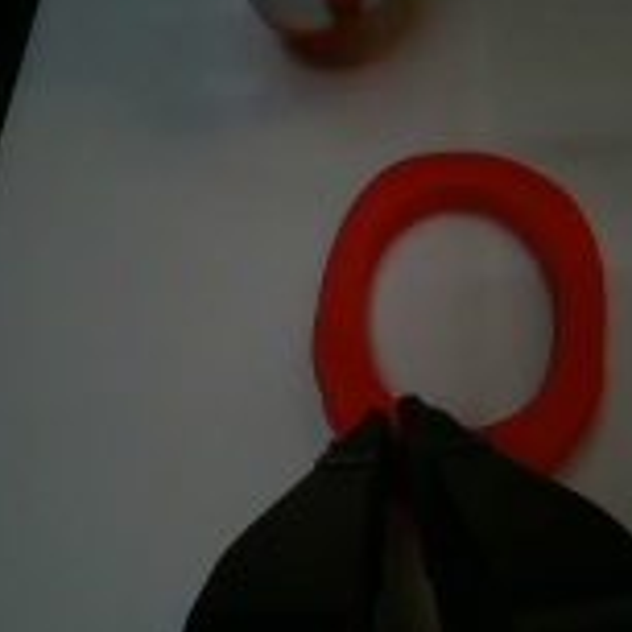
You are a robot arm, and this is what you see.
### For this image, is the camera closer to the surface at 196,427 or not, when compared with the surface at 303,18? Write 1 for yes and 0 for no.
1

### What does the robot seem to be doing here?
It seems to be picking up or placing a red ring on a pale surface.

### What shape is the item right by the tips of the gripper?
It is a rounded, slightly oval ring with an open middle.

### What depth would a depth sensor at the camera report for the spot at 101,299?
The camera is 17.8 centimeters from the spot at 101,299.

### Not the pixel distance, the real one: how far is the spot at 101,299 from the surface at 320,316?
It comes to 6.3 centimeters.

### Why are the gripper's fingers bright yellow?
They aren't yellow; they're black or very dark.

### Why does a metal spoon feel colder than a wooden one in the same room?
Metal conducts heat away from your hand faster than wood does, so it feels colder even at the same temperature.

